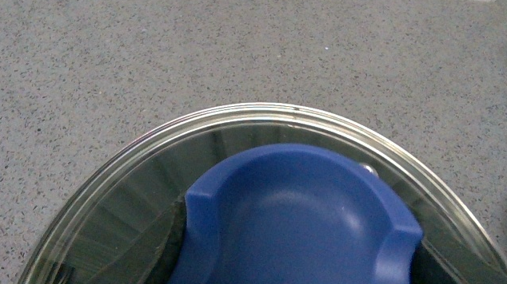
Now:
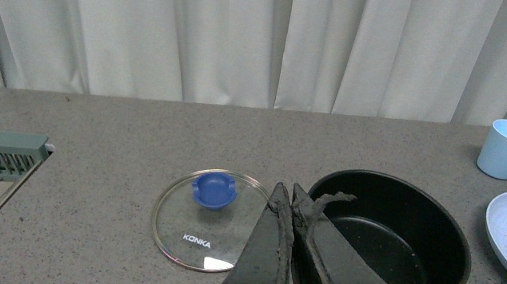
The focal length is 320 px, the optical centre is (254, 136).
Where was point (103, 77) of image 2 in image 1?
out of view
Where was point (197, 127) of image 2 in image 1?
[36, 3]
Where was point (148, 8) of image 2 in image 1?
out of view
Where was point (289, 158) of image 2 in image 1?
[183, 63]
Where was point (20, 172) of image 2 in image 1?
out of view
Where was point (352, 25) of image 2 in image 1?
out of view
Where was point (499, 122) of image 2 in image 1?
out of view
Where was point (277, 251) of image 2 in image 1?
on the gripper
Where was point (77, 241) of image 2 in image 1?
out of view
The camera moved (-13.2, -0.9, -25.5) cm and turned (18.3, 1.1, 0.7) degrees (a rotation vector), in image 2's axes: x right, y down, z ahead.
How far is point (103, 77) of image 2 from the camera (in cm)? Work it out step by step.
Same point in image 1: out of view, so can't triangulate
Estimated depth ≈ 67.0 cm
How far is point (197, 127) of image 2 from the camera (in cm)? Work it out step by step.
Same point in image 1: (36, 3)
Lens distortion: small
With the camera's turn undone = (36, 3) rotated by (-18.3, -1.1, -0.7) degrees = (42, 114)
Disparity in x = 42 - 197 = -155 px
Pixels from centre = 42 - 254 = -212 px
Depth = (focal length × move right - pixels from centre × move ahead) / disparity = (320 × (-13.2) - (-212) × (-25.5)) / (-155) = (-4224 - 5406) / (-155) = -9630 / (-155) = 62.1 cm
